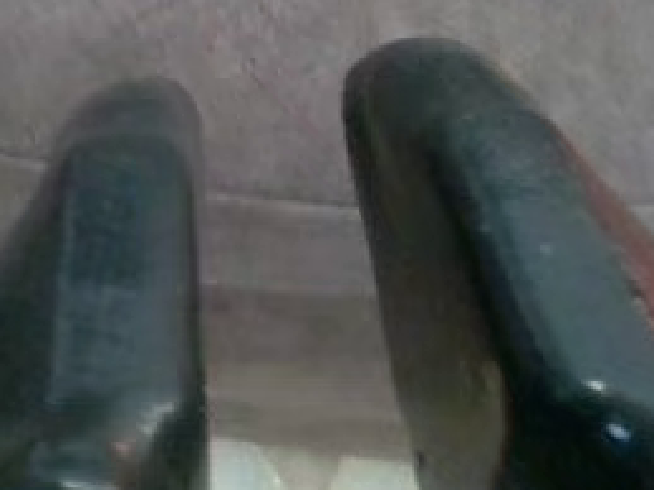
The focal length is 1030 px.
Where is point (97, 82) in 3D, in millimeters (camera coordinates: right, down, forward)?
(-69, -49, 302)

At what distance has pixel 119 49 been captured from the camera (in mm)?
302

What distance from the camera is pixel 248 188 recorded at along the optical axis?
33.2cm

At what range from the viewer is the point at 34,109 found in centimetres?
29.9

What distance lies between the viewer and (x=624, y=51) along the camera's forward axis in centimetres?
37.5

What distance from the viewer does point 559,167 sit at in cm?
7.4

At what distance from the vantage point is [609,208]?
73 mm

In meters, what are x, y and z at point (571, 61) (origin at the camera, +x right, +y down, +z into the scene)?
(0.082, -0.063, 0.364)

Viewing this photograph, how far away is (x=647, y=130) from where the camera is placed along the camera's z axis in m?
0.380

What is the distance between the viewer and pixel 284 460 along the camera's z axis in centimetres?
71.1

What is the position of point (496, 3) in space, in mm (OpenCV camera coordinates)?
(56, -81, 352)

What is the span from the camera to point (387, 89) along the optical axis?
0.283ft
